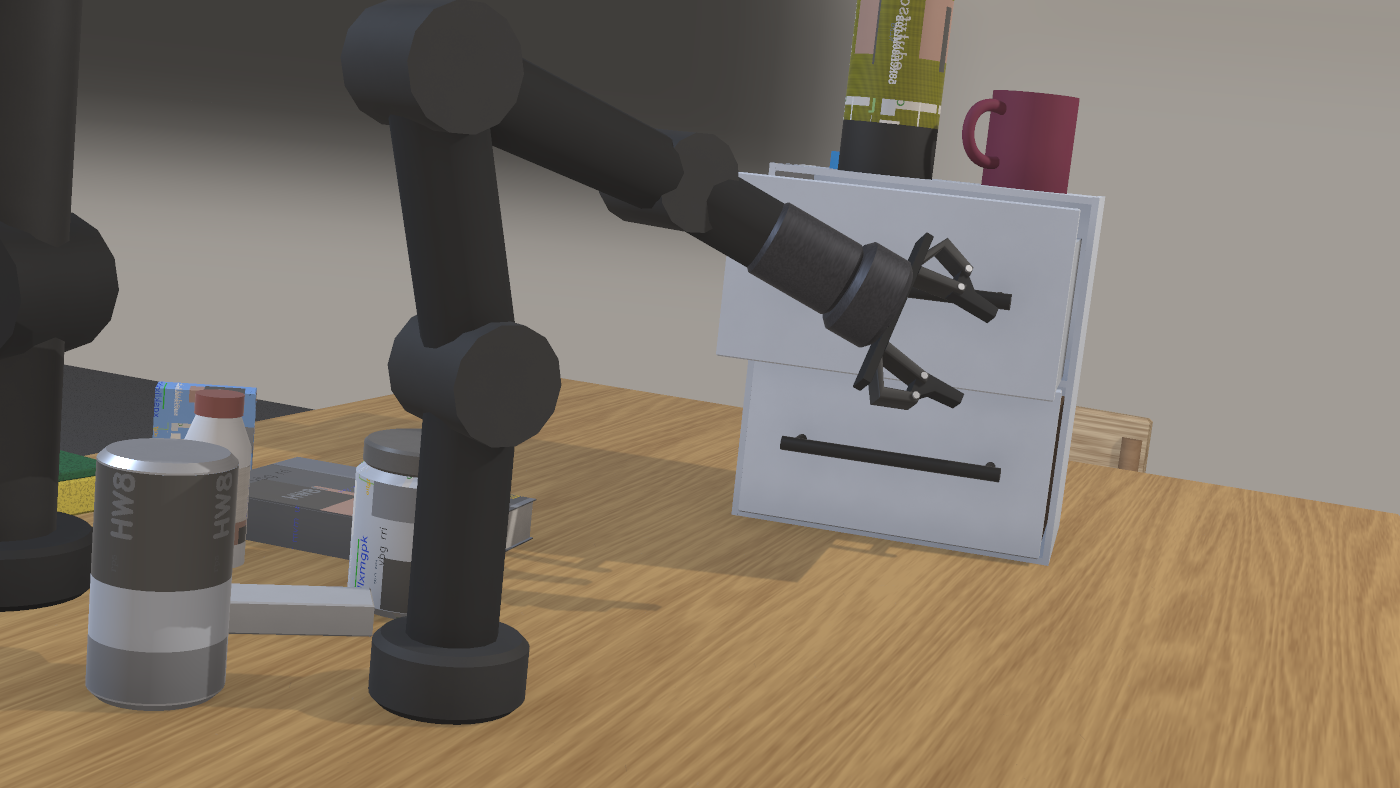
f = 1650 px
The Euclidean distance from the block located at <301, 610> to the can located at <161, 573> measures 0.153 m.
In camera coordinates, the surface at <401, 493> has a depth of 0.958 m.
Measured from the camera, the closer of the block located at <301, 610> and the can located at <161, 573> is the can.
